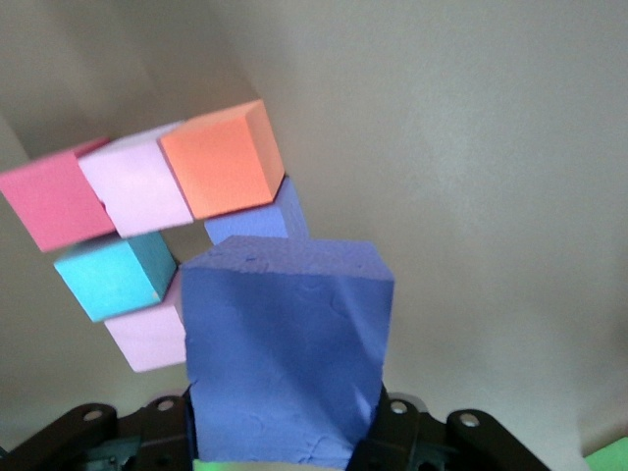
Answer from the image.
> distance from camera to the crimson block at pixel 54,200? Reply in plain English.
It's roughly 27.0 centimeters from the lens.
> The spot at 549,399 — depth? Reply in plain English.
42.5 centimeters from the camera.
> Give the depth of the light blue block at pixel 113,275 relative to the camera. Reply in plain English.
It's 30.0 centimeters away.
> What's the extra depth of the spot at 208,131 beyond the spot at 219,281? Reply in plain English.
That's about 13.6 centimeters.
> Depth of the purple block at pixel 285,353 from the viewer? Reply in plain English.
It's roughly 10.8 centimeters from the lens.
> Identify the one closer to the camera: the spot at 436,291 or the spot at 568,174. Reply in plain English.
It looks like the spot at 568,174 is nearer.
